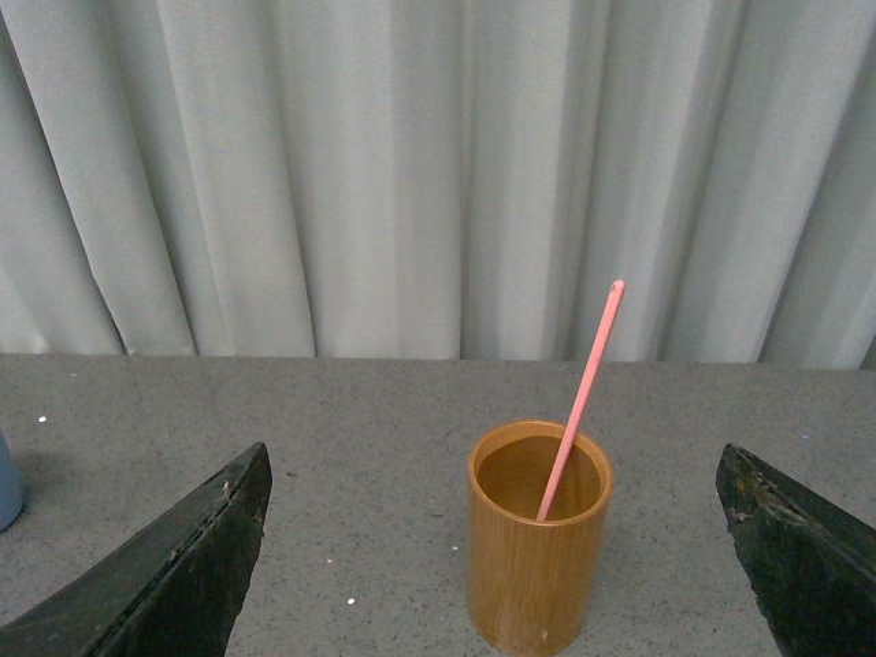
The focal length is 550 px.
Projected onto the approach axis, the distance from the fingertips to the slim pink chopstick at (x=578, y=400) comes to 169 millimetres.
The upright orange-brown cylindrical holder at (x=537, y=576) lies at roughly 296 millimetres from the camera.
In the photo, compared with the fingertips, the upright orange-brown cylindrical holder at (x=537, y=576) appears lower.
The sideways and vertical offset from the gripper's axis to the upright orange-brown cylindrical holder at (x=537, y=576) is 45 millimetres right and 193 millimetres down.
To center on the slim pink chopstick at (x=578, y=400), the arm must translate right.
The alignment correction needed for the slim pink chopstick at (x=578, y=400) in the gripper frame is 69 millimetres right and 114 millimetres down.
